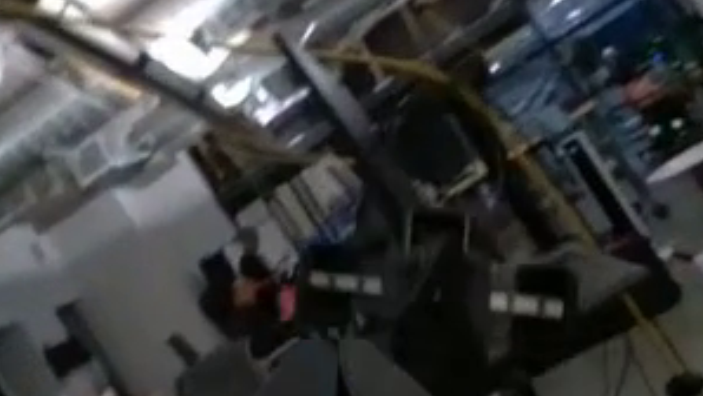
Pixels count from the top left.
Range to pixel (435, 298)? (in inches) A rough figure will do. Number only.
20
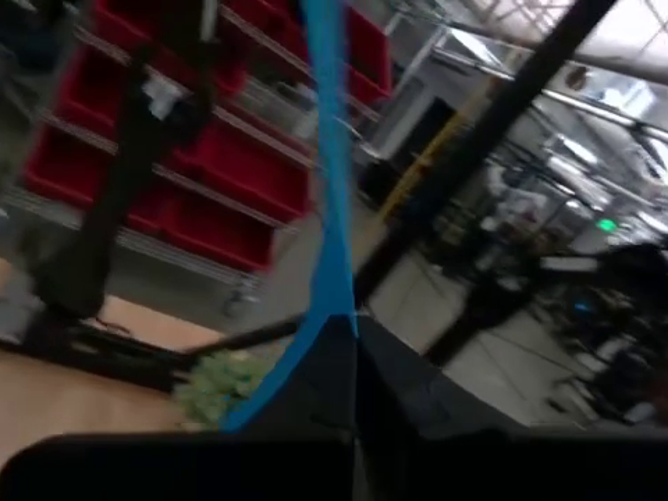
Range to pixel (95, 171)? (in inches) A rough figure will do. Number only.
73
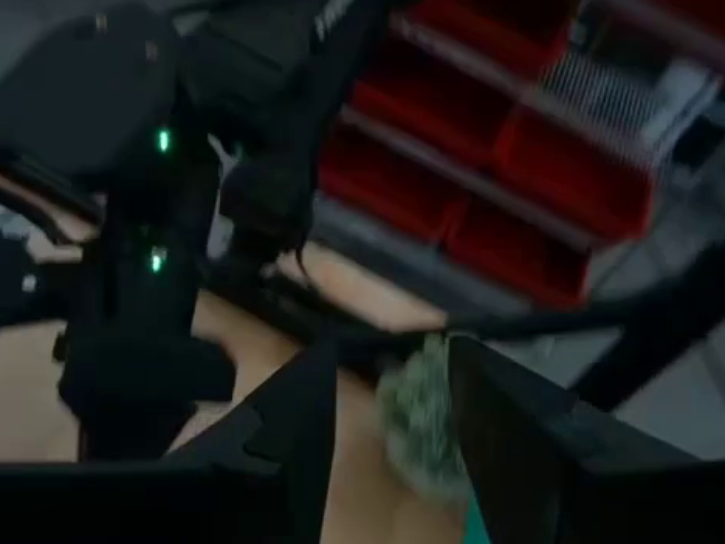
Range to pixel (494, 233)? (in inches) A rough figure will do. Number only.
80
